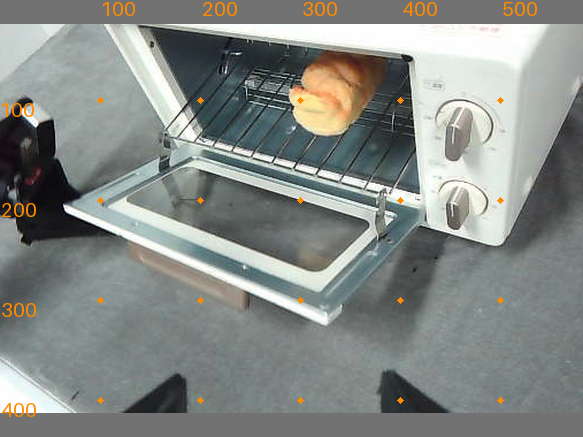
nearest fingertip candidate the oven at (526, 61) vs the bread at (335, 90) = oven
